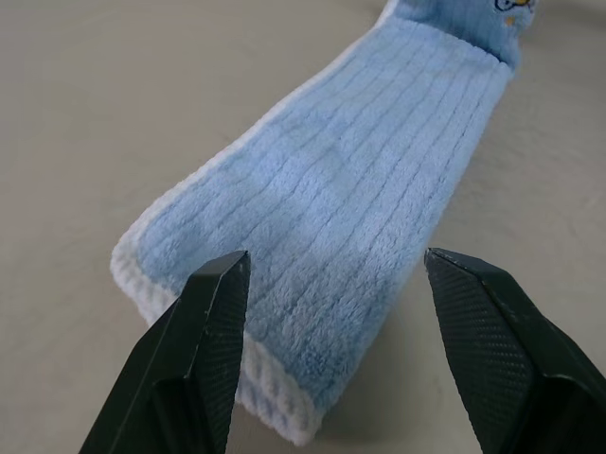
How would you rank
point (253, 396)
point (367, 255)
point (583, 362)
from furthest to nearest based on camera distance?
point (367, 255) → point (253, 396) → point (583, 362)

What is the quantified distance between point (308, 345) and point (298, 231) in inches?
1.75

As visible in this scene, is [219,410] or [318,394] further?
[318,394]

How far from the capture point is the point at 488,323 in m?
0.072

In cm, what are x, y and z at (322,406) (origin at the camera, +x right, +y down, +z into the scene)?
(0.5, 4.9, 10.4)

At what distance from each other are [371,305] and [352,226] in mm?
34

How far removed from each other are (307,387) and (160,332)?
0.053m

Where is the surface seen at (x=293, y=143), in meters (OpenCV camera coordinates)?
(-0.005, -0.039, 0.172)

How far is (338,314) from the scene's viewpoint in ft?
0.400

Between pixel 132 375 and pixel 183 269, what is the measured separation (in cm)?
6.3

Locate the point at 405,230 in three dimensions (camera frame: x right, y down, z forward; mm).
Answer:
(42, 1, 154)

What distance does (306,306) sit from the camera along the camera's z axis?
121 millimetres

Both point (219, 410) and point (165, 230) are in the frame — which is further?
point (165, 230)

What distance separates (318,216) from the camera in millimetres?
147

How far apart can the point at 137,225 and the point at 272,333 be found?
6.2 cm

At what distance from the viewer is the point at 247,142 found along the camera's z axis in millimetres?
169

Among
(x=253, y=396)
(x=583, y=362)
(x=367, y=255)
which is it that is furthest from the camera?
(x=367, y=255)

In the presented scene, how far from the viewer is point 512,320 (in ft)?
0.219

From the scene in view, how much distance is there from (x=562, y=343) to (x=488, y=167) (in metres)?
0.167

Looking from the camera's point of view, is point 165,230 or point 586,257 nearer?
point 165,230

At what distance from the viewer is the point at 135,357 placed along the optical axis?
2.54 inches

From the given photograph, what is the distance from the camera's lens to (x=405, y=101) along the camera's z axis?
0.695 ft

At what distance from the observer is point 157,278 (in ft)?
0.392
